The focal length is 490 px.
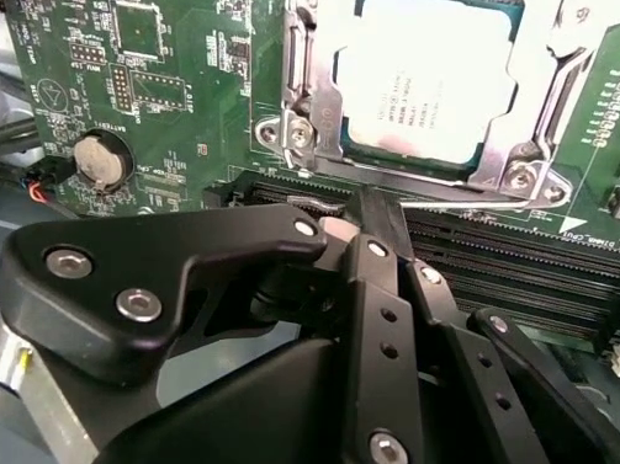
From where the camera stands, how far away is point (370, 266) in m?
0.11

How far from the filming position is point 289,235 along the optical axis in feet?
0.36

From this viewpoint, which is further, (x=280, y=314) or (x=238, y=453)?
(x=280, y=314)

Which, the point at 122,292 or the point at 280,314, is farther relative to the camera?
the point at 280,314

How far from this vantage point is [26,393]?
7.5 cm

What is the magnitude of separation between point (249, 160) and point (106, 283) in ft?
0.35

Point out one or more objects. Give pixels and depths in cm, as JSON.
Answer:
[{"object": "cpu", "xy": [425, 80], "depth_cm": 13.6}]

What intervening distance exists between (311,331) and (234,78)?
9.0 centimetres

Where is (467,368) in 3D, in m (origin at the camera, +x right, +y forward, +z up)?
(0.030, 0.090, -0.026)

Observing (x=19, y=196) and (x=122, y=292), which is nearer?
(x=122, y=292)

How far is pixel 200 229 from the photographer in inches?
3.88

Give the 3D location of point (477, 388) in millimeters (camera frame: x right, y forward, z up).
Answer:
(30, 85, -28)

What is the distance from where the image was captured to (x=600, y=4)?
0.12m

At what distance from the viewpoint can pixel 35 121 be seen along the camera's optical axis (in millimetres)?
196

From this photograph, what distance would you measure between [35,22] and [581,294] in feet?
0.69

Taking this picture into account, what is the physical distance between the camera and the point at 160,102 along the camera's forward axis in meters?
0.17

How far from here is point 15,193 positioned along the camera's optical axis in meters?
0.24

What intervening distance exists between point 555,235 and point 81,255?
0.14m
